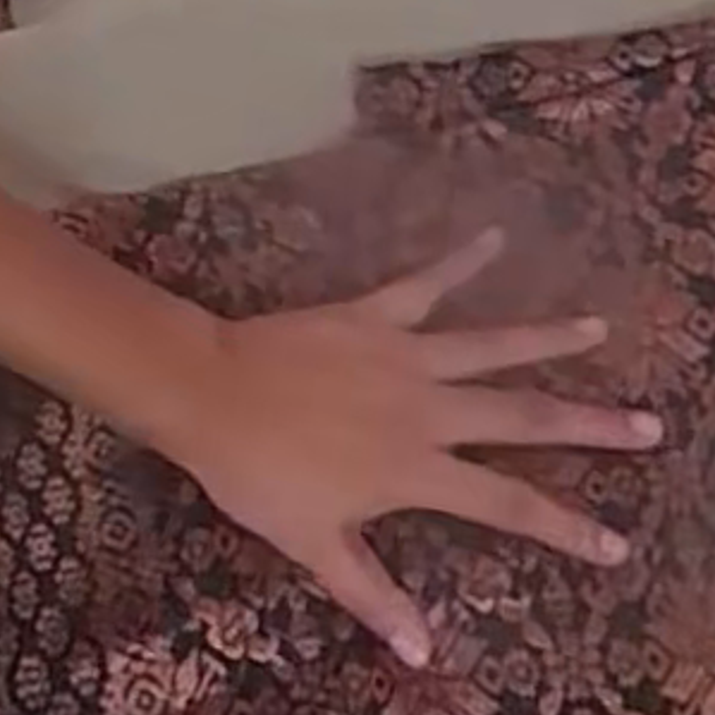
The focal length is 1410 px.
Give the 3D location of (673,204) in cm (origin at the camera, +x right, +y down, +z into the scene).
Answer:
(12.3, -6.0, 55.4)

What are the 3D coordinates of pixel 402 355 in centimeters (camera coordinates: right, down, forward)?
(1.6, -0.2, 52.4)

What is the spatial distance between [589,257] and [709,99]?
8.0 cm

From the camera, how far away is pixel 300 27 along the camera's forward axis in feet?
1.861

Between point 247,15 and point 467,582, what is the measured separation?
0.241 m

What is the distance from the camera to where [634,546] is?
533 millimetres

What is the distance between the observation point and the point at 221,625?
1.708ft

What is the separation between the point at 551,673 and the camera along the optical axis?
1.699 feet

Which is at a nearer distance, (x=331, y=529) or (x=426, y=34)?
(x=331, y=529)

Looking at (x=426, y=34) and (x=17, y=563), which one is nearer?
(x=17, y=563)

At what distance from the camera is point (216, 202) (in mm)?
546

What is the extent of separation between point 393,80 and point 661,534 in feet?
0.657

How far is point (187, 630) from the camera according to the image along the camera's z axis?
51.7cm

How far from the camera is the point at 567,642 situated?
0.520 meters

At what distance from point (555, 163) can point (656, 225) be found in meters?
0.045

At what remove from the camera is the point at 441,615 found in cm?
52.0

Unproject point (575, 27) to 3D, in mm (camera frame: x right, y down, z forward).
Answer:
(89, -134, 567)

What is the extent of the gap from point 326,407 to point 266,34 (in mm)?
162

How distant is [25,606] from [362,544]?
0.403ft

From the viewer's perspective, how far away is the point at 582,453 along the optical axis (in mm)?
544
